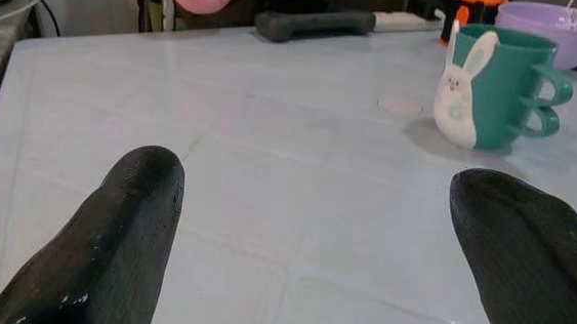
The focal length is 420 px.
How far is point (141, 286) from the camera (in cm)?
7.5
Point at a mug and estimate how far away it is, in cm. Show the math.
Pixel: (497, 69)
Opposite edges: (441, 76), (557, 105)
Size in the image = sqrt((557 - 441)^2 + (105 - 76)^2) = 120 px
Real size: about 9.1 cm
Depth = focal length * real size / size in the image = 420 * 9.1 / 120 = 31.9 cm
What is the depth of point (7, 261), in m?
0.22
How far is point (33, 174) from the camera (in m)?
0.29
